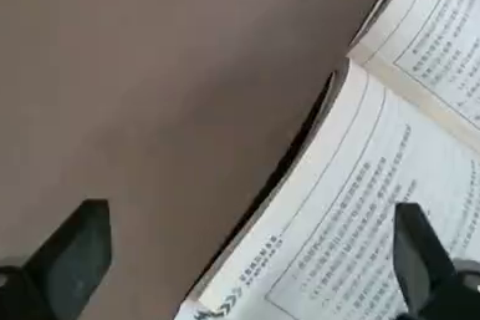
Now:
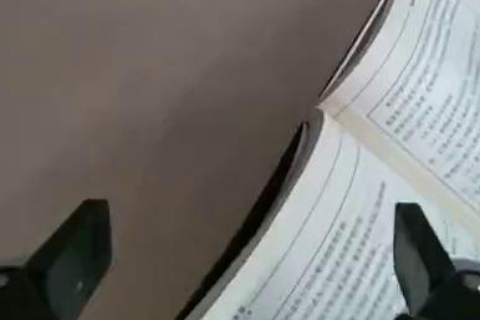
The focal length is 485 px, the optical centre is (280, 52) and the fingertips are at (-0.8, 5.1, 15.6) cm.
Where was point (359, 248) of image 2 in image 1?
[383, 186]
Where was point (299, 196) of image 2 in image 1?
[323, 139]
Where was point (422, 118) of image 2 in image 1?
[449, 63]
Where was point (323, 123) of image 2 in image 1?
[348, 72]
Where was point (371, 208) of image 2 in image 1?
[395, 149]
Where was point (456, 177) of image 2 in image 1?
out of view
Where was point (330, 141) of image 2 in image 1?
[355, 88]
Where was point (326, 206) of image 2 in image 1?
[350, 147]
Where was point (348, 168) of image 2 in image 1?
[373, 113]
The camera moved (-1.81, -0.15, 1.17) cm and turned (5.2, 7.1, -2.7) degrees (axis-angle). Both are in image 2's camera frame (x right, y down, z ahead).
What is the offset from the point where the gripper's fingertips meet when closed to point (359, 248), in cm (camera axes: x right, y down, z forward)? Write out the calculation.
In image 1: (383, 186)
Lens distortion: small
Corrected for the turn = (383, 186) rotated by (-5.2, -7.1, 2.7) degrees = (316, 235)
Disparity in x = 316 - 359 = -43 px
Pixels from centre = 316 - 280 = 36 px
Depth = (focal length * move right - pixels from centre * move ahead) / disparity = (485 * (-1.81) - 36 * 1.17) / (-43) = (-877.85 - 42.12) / (-43) = -919.97 / (-43) = 21.4 cm
Right of the camera = (x - centre x) * depth / focal length = (359 - 280) * 21.4 / 485 = 3.5 cm
Down from the camera = (y - centre y) * depth / focal length = (248 - 52) * 21.4 / 485 = 8.6 cm
From the fingertips = (right, down, depth) - fingertips = (3.5, 8.6, 21.4) - (-0.8, 5.1, 15.6) = (4.3, 3.5, 5.8) cm
Is that point where the fingertips would close? no
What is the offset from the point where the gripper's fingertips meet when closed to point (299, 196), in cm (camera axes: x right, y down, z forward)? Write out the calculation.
In image 1: (323, 139)
Lens distortion: small
Corrected for the turn = (323, 139) rotated by (-5.2, -7.1, 2.7) degrees = (258, 186)
Disparity in x = 258 - 299 = -41 px
Pixels from centre = 258 - 280 = -22 px
Depth = (focal length * move right - pixels from centre * move ahead) / disparity = (485 * (-1.81) - (-22) * 1.17) / (-41) = (-877.85 - (-25.74)) / (-41) = -852.11 / (-41) = 20.8 cm
Right of the camera = (x - centre x) * depth / focal length = (299 - 280) * 20.8 / 485 = 0.8 cm
Down from the camera = (y - centre y) * depth / focal length = (196 - 52) * 20.8 / 485 = 6.2 cm
From the fingertips = (right, down, depth) - fingertips = (0.8, 6.2, 20.8) - (-0.8, 5.1, 15.6) = (1.6, 1.1, 5.2) cm
Is that point where the fingertips would close? no
